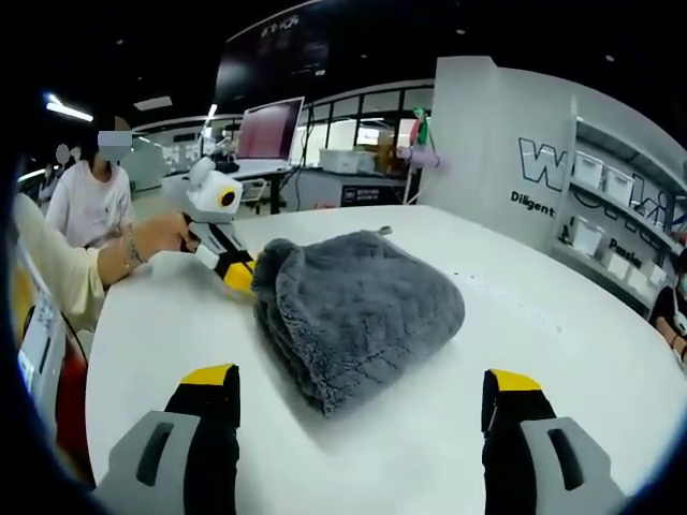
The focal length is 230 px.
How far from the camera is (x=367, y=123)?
12.506ft

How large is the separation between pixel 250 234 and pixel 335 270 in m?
0.332

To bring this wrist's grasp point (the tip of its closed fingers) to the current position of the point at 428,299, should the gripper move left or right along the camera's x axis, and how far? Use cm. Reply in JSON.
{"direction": "right", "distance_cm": 5.3}

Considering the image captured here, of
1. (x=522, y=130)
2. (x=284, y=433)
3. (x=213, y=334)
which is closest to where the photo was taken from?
(x=284, y=433)

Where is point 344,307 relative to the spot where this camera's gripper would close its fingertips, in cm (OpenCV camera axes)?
(-2.1, -2.6, 4.0)

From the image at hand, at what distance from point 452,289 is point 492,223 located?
2506mm

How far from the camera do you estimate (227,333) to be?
20.8 cm

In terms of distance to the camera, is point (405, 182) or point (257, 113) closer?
point (257, 113)

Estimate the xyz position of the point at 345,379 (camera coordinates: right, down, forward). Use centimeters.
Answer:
(-0.7, 6.7, 12.6)

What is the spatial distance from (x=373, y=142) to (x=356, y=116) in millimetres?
828

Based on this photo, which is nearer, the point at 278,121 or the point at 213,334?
the point at 213,334

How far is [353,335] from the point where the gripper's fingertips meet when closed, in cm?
2.6

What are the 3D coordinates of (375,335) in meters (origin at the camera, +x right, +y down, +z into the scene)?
(0.013, 0.047, 0.152)

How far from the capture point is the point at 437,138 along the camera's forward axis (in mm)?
2269

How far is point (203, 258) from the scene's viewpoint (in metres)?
0.226

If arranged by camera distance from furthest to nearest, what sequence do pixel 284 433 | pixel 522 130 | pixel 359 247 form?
pixel 522 130 → pixel 359 247 → pixel 284 433

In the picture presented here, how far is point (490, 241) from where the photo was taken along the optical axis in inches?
26.23

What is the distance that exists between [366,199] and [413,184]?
2.051ft

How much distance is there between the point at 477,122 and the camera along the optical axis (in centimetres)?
190.6

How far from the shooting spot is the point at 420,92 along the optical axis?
2814 millimetres

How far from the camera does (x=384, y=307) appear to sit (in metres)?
0.173

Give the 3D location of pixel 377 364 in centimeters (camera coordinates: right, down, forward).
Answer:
(1.4, 6.4, 14.1)

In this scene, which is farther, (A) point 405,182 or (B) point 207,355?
(A) point 405,182

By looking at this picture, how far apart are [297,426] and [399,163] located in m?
2.911

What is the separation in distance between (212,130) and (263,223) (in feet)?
21.098

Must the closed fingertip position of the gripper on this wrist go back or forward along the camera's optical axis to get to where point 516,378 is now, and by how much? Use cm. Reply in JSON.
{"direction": "back", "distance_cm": 4.9}

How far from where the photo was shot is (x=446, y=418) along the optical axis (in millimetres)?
150
